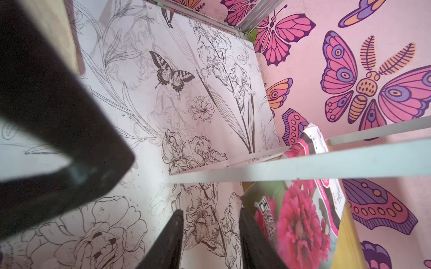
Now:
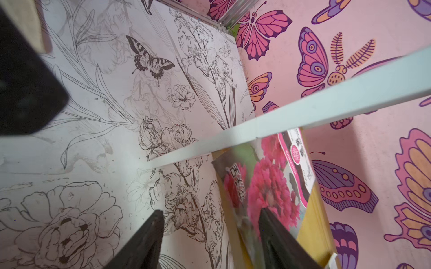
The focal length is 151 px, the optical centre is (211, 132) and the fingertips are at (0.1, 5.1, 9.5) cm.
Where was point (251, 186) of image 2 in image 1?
[281, 219]
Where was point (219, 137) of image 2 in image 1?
[251, 169]
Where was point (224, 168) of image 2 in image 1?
[253, 203]
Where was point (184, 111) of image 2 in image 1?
[203, 122]
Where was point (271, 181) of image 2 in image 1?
[300, 210]
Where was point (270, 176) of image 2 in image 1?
[298, 205]
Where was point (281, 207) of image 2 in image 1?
[311, 239]
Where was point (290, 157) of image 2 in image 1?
[319, 180]
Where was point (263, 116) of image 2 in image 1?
[305, 157]
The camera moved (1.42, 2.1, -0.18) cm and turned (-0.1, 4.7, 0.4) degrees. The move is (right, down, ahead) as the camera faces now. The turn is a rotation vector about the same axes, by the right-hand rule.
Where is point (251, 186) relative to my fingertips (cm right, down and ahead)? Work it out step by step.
Same point in image 1: (281, 219)
Lens distortion: small
With the camera's turn undone = (281, 219) rotated by (0.1, -4.7, -0.4) degrees = (267, 215)
Shift in y = 215 - 186 = 29 px
Pixels from centre = 215 - 132 = 83 px
Depth = (focal length * move down - pixels from centre * move ahead) / shift = (151 * 2.1 - 83 * (-0.18)) / 29 = (317.1 - (-14.94)) / 29 = 332.04 / 29 = 11.4 cm
Right of the camera: about 3.0 cm
Down from the camera: about 3.8 cm
Offset = (right, down, depth) - fingertips = (3.0, 3.8, 11.4) - (0.1, 5.1, 9.5) = (2.9, -1.3, 1.9) cm
Between the fingers? no
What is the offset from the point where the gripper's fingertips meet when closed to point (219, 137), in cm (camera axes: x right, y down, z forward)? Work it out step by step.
Same point in image 1: (251, 169)
Lens distortion: small
With the camera's turn undone = (251, 169) rotated by (0.1, -4.7, -0.4) degrees = (238, 168)
Shift in y = 168 - 137 = 31 px
Pixels from centre = 168 - 132 = 36 px
Depth = (focal length * move down - pixels from centre * move ahead) / shift = (151 * 2.1 - 36 * (-0.18)) / 31 = (317.1 - (-6.48)) / 31 = 323.58 / 31 = 10.4 cm
Right of the camera = (x - centre x) * depth / focal length = (219 - 211) * 10.4 / 151 = 0.6 cm
Down from the camera = (y - centre y) * depth / focal length = (137 - 132) * 10.4 / 151 = 0.3 cm
Offset = (right, down, depth) - fingertips = (0.6, 0.3, 10.4) - (0.1, 5.1, 9.5) = (0.5, -4.8, 0.9) cm
Between the fingers? no
